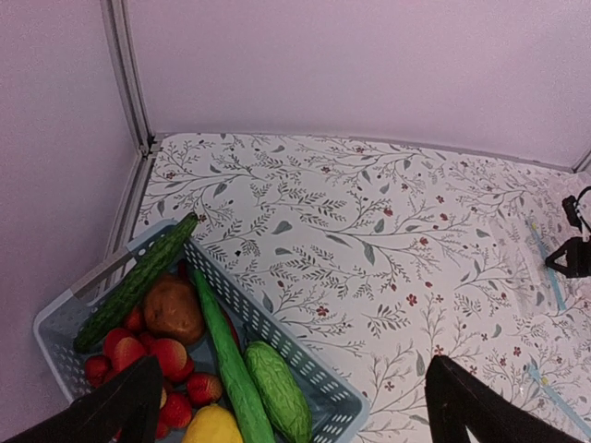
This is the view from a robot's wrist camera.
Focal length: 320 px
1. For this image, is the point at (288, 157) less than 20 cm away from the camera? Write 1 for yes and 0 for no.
0
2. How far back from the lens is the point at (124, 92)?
roughly 45.9 cm
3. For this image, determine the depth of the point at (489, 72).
roughly 48.2 cm
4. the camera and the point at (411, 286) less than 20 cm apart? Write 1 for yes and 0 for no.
0
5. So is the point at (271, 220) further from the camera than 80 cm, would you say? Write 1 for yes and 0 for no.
0
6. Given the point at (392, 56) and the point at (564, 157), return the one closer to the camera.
the point at (392, 56)
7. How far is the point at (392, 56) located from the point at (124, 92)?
roughly 46.3 cm
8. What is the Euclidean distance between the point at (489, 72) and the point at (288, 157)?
roughly 43.0 cm
